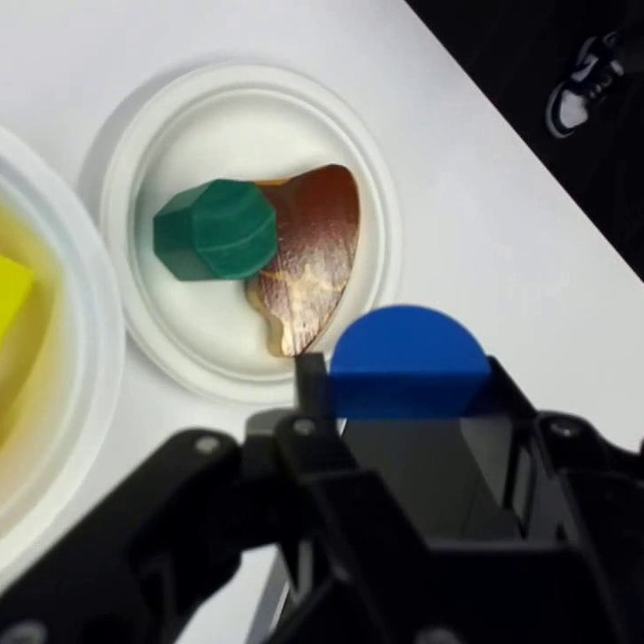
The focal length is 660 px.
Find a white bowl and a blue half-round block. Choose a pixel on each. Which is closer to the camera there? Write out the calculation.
White bowl: at (96, 359), depth ≈ 21.7 cm
Blue half-round block: at (410, 352), depth ≈ 15.7 cm
Comparison: 15.7 < 21.7
Closer: blue half-round block
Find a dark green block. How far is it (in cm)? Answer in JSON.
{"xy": [220, 232], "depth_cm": 25.0}
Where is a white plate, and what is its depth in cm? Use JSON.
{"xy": [201, 332], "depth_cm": 29.0}
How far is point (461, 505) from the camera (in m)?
0.366
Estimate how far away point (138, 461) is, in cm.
27.9
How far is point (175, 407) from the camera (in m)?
0.286
